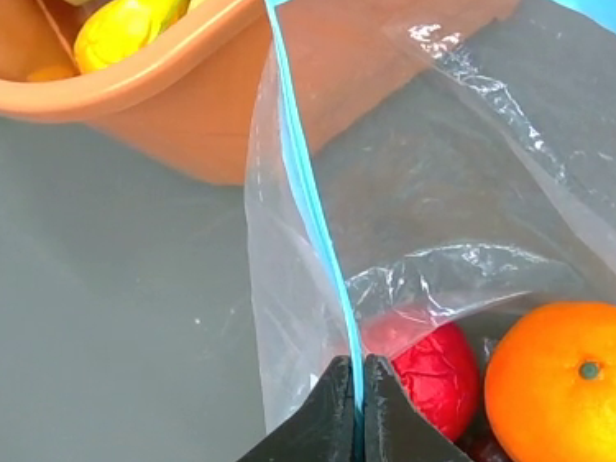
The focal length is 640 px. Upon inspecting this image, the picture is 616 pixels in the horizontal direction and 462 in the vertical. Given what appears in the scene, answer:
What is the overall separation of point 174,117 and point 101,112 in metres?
0.04

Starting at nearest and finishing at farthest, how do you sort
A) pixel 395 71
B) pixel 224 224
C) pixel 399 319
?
pixel 399 319 < pixel 395 71 < pixel 224 224

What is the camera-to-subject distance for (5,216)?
41.1 cm

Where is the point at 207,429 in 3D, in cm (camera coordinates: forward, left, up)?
(34.3, 5.4, -10.7)

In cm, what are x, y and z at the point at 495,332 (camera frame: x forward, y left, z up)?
(28.6, -8.6, -4.7)

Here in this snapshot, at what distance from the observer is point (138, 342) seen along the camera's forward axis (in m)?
0.37

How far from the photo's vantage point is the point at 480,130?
0.33 m

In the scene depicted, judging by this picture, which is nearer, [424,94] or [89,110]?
[89,110]

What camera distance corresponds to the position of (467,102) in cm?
33.5

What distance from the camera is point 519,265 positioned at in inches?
11.78

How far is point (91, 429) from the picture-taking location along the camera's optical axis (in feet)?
1.19

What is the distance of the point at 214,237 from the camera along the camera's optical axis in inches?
14.43

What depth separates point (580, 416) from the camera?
215 millimetres

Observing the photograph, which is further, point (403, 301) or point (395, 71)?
point (395, 71)

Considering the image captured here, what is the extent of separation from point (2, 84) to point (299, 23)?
98mm

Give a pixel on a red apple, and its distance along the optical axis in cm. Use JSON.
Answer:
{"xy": [434, 375], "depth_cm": 25.7}

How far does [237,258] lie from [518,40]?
0.19 m

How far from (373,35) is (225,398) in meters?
0.20
